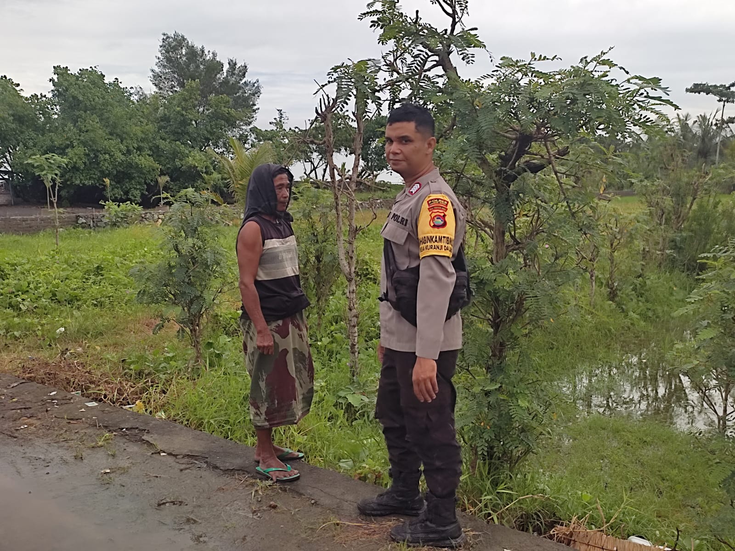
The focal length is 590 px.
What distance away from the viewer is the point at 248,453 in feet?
11.0

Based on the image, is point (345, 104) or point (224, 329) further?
point (224, 329)

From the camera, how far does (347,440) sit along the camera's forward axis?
3.73 metres

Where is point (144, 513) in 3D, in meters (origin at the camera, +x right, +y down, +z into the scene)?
(-1.03, 1.10, 2.75)

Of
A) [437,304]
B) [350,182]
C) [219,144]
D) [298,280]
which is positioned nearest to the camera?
[437,304]

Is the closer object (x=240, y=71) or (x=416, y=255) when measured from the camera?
(x=416, y=255)

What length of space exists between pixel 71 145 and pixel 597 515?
67.8 ft

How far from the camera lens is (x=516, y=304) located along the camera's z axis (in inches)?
119

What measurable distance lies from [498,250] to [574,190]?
1.58 ft

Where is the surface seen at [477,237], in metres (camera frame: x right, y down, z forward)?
(0.62, -0.22, 3.34)

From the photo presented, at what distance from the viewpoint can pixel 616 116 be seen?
2.47 meters

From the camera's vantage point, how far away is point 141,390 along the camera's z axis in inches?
179

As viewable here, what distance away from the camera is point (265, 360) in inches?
119

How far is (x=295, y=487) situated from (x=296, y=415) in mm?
356

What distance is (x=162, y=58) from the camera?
3095 centimetres

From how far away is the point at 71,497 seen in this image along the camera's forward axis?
9.51ft

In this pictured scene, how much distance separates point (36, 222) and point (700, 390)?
14902 mm

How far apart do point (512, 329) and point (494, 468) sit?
2.48ft

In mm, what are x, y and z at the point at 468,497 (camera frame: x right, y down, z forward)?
(498, 1098, 2928)

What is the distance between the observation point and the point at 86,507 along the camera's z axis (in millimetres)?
2807

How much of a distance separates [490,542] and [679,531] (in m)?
1.26

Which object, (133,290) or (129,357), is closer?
(129,357)

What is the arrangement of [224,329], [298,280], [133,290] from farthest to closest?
[133,290], [224,329], [298,280]
